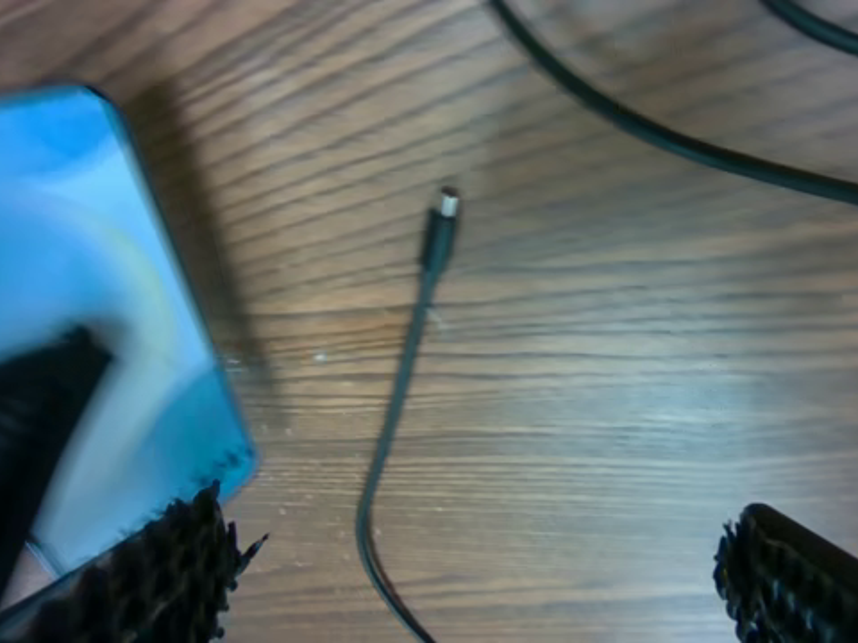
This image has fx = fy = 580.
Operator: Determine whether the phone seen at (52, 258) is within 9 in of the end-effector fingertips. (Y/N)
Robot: Y
